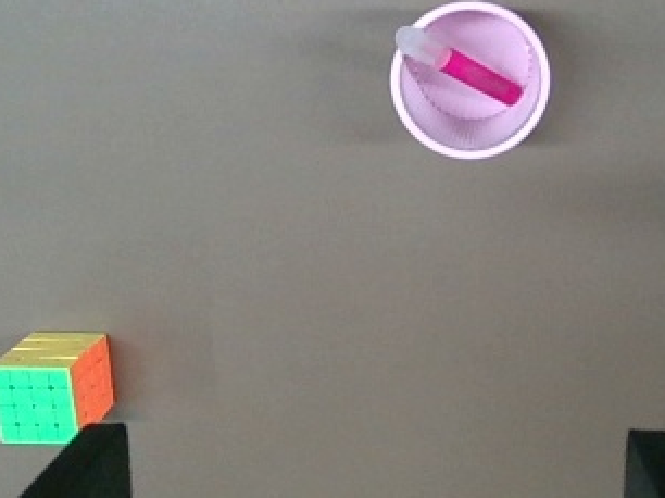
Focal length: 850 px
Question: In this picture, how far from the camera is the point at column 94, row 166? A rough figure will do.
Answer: 626 mm

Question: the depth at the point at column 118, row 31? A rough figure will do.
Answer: 590 mm

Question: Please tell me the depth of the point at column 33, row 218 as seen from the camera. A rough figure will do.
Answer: 648 mm

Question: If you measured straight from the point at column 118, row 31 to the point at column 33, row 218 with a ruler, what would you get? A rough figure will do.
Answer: 156 mm

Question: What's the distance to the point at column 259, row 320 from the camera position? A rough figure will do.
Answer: 642 mm

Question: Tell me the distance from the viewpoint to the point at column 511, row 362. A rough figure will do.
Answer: 616 mm

